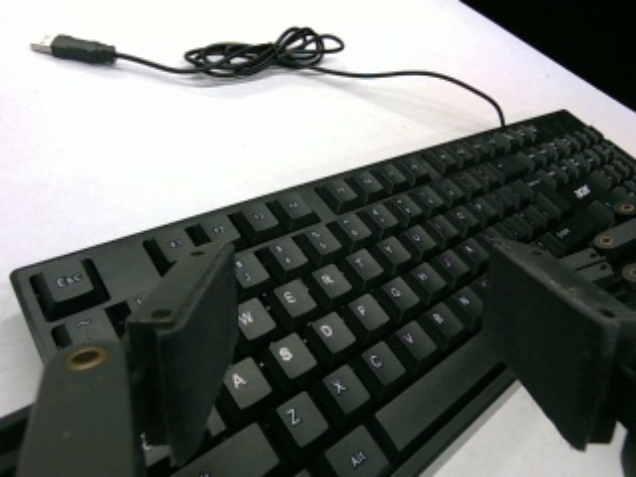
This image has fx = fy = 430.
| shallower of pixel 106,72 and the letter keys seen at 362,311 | The letter keys seen at 362,311 |
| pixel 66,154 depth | 0.213 meters |
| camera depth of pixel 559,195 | 0.273 meters |
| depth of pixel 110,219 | 0.194 meters |
